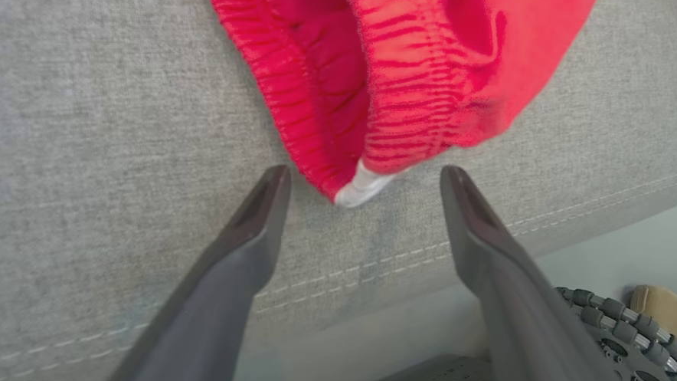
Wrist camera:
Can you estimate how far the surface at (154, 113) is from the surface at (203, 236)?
3.8 centimetres
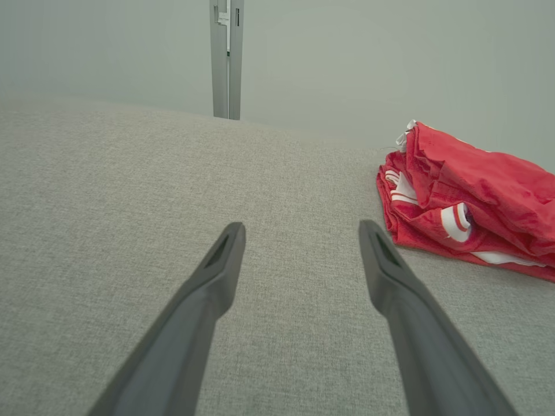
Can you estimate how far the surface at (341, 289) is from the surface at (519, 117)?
82.7 centimetres
